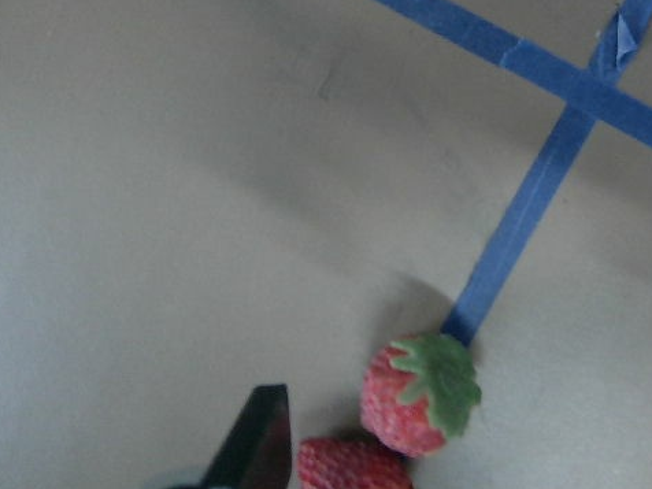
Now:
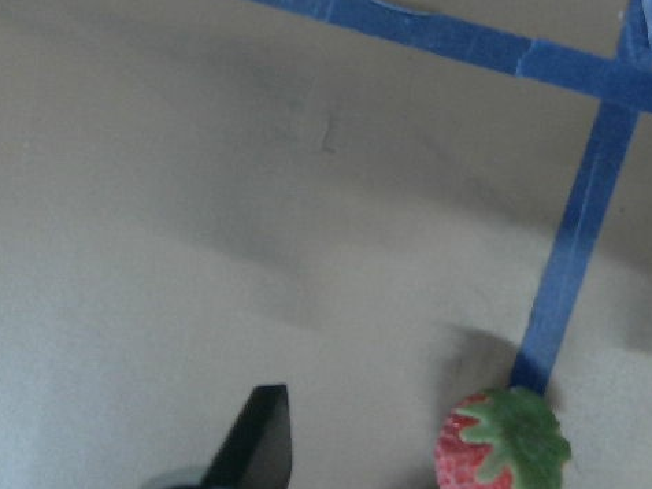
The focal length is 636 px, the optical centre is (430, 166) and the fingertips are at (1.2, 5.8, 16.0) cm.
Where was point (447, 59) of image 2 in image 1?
[443, 39]
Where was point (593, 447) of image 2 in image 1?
[500, 402]
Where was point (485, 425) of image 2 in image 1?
[413, 357]
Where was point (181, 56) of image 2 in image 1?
out of view
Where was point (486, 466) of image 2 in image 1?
[408, 391]
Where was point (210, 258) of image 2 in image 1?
[197, 171]
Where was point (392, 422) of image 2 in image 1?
[330, 349]
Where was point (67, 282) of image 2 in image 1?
[60, 169]
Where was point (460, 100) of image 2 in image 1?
[448, 77]
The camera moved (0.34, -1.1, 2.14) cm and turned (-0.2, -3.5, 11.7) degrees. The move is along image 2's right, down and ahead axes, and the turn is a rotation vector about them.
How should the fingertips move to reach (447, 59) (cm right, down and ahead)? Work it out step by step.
In image 1: (443, 39)
Lens distortion: small
With the camera's turn undone = (443, 39) rotated by (0.2, 3.5, -11.7) degrees = (455, 33)
Parallax in y = 33 - 59 = -26 px
Pixels from centre = 33 - 166 = -133 px
Depth = (focal length * move down - pixels from centre * move ahead) / parallax = (636 * (-1.1) - (-133) * 2.14) / (-26) = (-699.6 - (-284.62)) / (-26) = -414.98 / (-26) = 16.0 cm
Right of the camera = (x - centre x) * depth / focal length = (447 - 430) * 16.0 / 636 = 0.4 cm
Down from the camera = (y - centre y) * depth / focal length = (59 - 166) * 16.0 / 636 = -2.7 cm
Offset = (right, down, depth) - fingertips = (0.4, -2.7, 16.0) - (1.2, 5.8, 16.0) = (-0.8, -8.5, 0.0) cm
Between the fingers? no
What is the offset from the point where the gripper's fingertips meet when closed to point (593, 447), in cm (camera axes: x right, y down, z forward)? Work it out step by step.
In image 1: (500, 402)
Lens distortion: small
With the camera's turn undone = (500, 402) rotated by (0.2, 3.5, -11.7) degrees = (586, 379)
Parallax in y = 379 - 447 = -68 px
Pixels from centre = 379 - 166 = 213 px
Depth = (focal length * move down - pixels from centre * move ahead) / parallax = (636 * (-1.1) - 213 * 2.14) / (-68) = (-699.6 - 455.82) / (-68) = -1155.42 / (-68) = 17.0 cm
Right of the camera = (x - centre x) * depth / focal length = (593 - 430) * 17.0 / 636 = 4.4 cm
Down from the camera = (y - centre y) * depth / focal length = (447 - 166) * 17.0 / 636 = 7.5 cm
Offset = (right, down, depth) - fingertips = (4.4, 7.5, 17.0) - (1.2, 5.8, 16.0) = (3.2, 1.7, 1.0) cm
Between the fingers? no
